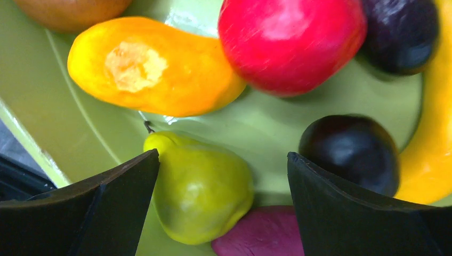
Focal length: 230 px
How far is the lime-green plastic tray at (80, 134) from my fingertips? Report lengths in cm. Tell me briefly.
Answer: The gap between the jaw tips and the lime-green plastic tray at (80, 134) is about 10cm.
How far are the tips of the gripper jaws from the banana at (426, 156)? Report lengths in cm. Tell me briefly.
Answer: The straight-line distance between the gripper tips and the banana at (426, 156) is 14cm.
